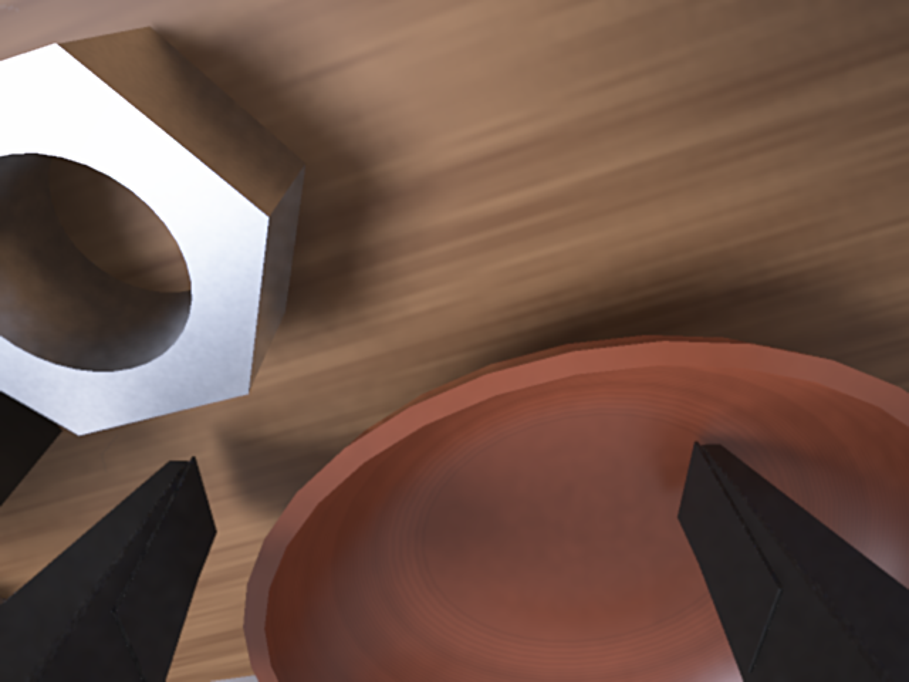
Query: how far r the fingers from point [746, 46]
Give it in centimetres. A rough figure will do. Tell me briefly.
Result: The gap between the jaw tips and point [746, 46] is about 7 centimetres.
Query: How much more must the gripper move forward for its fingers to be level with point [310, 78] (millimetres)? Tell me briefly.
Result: Only counting the approach direction, point [310, 78] is forward of the fingertip plane by 6 millimetres.
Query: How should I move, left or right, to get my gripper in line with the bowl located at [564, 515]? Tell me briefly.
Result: For alignment with the bowl located at [564, 515], the direction of travel is right.
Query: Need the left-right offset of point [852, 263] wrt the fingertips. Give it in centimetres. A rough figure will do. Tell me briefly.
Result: Laterally, point [852, 263] lies away from the gripper tips by 6 centimetres to the right.
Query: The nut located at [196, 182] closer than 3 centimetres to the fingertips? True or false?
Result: false
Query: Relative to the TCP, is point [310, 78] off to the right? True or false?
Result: false
